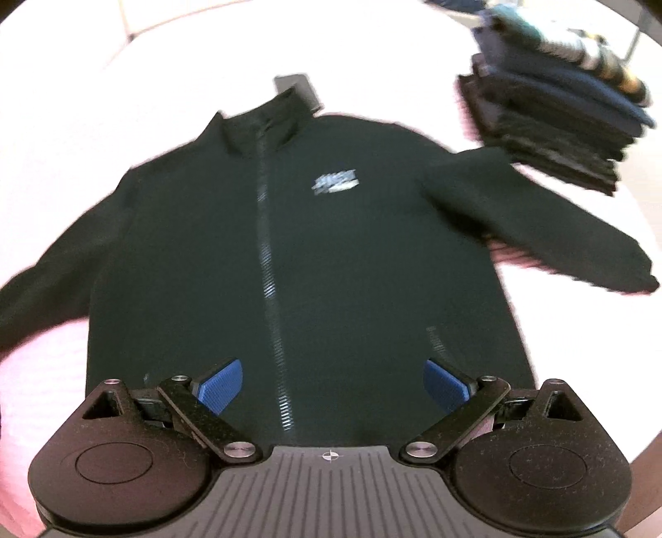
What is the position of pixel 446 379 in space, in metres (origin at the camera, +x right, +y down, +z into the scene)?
(0.044, 0.037, 0.103)

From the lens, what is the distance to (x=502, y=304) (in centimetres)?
30.8

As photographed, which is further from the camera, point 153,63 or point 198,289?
point 153,63

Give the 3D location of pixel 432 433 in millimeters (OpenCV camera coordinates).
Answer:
(25, 35, 61)

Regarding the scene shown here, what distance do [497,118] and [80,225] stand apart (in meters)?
0.697

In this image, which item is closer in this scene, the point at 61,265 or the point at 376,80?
the point at 61,265

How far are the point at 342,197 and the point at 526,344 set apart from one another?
11.03 inches

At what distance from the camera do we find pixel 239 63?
22.60 inches

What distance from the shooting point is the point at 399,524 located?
1.42 inches

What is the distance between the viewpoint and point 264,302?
31.0 cm

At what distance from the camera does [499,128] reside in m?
0.408

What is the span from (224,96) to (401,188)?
40.6cm

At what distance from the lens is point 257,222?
1.158 ft

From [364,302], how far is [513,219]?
23.0 cm

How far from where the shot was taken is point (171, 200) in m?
0.372

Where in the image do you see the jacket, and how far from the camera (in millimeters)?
(290, 248), 337 millimeters

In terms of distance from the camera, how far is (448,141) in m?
0.432

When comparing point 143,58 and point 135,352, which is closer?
point 135,352
